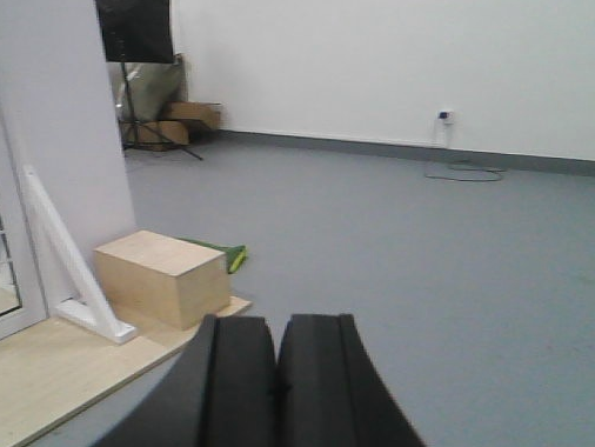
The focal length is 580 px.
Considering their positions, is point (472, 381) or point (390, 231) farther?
point (390, 231)

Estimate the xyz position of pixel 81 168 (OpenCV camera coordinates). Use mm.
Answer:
(-797, -203, 2147)

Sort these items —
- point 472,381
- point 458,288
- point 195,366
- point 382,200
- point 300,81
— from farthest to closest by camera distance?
point 300,81, point 382,200, point 458,288, point 472,381, point 195,366

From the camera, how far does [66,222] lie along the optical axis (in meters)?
2.128

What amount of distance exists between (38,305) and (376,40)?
2.927 meters

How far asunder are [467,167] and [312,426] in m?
3.948

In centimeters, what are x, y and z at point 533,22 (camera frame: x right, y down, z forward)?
(138.1, -117.8, 346.8)

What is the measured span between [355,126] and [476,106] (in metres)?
0.919

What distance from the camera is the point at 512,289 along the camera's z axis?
7.251 feet

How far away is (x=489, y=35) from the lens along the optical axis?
363.0 centimetres

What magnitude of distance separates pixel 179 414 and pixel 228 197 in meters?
3.487

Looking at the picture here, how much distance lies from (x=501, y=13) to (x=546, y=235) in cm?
158.4

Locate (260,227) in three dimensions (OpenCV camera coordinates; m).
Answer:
(-0.188, 0.021, 2.998)

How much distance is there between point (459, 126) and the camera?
3.923 meters

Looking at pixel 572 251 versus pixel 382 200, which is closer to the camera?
pixel 572 251

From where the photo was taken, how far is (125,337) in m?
1.924

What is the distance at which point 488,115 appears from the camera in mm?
3791

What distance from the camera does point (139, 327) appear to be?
6.604 feet

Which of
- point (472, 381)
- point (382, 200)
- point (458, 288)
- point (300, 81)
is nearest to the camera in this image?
point (472, 381)

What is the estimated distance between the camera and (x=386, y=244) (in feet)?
8.819

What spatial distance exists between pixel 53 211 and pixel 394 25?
279.8 centimetres

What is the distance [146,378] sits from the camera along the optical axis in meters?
1.748

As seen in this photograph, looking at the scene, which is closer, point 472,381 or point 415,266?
point 472,381
